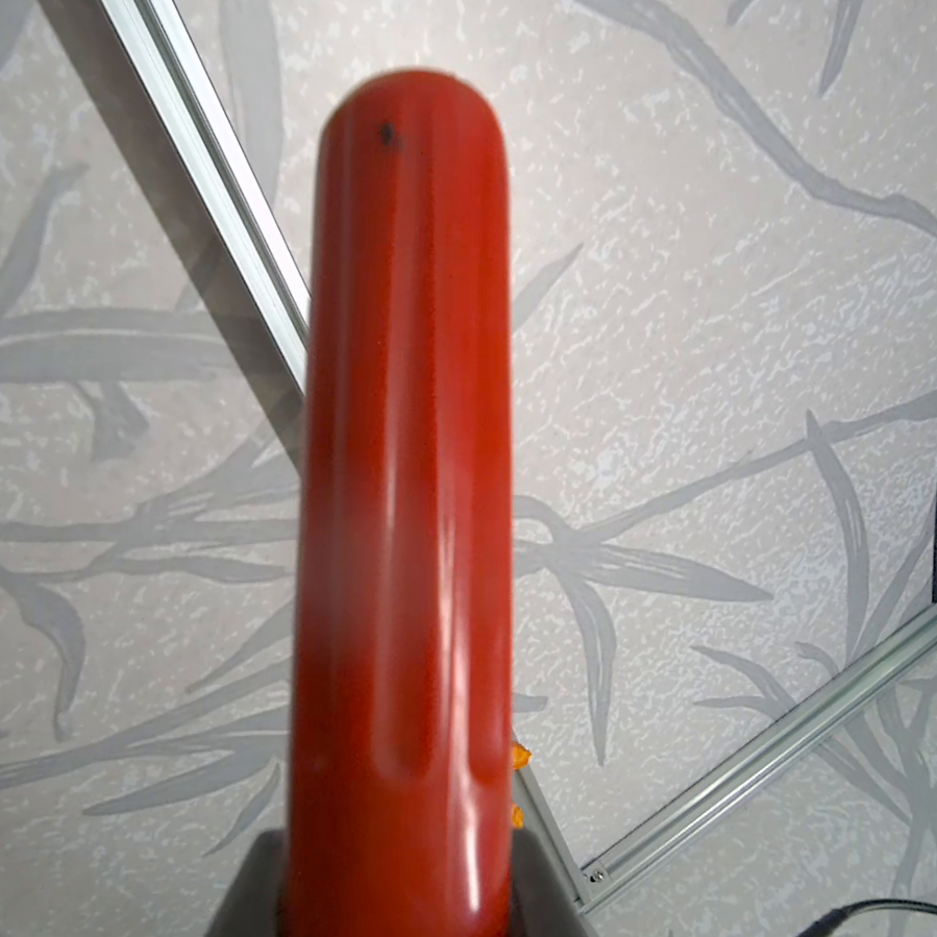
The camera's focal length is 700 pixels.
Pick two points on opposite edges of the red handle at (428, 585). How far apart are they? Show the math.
Actual size ≈ 2.1 cm
Edges: (298, 583), (510, 587)
Apparent size = √((510 - 298)² + (587 - 583)²) = 212 px
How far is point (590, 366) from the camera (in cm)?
53.5
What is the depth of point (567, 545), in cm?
60.4
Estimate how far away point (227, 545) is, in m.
0.479
